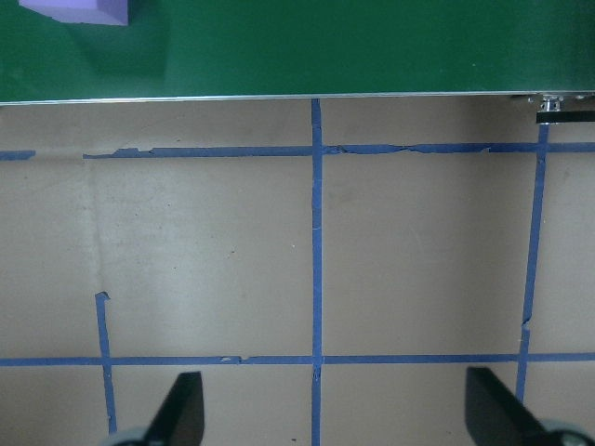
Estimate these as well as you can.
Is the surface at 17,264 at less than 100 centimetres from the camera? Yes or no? yes
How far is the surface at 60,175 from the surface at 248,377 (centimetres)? 30.9 centimetres
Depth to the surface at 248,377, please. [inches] 19.9 inches
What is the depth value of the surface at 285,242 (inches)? 18.7 inches
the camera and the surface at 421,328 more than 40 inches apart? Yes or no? no
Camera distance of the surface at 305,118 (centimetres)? 45.2 centimetres
